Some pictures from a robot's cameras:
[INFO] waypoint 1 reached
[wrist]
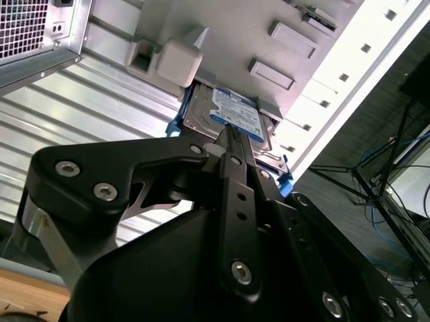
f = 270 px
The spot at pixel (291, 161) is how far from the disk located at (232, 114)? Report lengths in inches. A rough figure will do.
Roughly 7in.
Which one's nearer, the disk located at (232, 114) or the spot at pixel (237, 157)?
The spot at pixel (237, 157), by the look of it.
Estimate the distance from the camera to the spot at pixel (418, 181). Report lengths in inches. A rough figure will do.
47in, roughly.
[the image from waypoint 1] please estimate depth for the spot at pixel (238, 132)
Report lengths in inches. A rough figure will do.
Depth: 6in.
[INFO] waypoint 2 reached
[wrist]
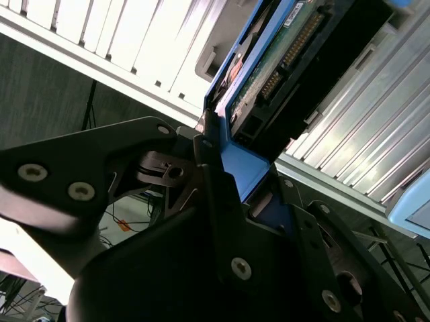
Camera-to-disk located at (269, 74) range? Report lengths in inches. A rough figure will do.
Its depth is about 5in.
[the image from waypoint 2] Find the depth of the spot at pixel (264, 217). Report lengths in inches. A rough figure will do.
Around 5in.
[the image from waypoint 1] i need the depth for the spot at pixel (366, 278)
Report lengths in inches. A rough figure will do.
3in, roughly.
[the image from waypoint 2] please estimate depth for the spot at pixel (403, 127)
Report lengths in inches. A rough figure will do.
Estimated at 17in.
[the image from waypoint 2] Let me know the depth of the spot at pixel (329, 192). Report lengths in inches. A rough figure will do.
20in or so.
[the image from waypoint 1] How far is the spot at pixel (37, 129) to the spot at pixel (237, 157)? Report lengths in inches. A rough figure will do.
Straight line: 15in.
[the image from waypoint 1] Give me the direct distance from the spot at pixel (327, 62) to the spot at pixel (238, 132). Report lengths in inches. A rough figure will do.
I'd say 9in.
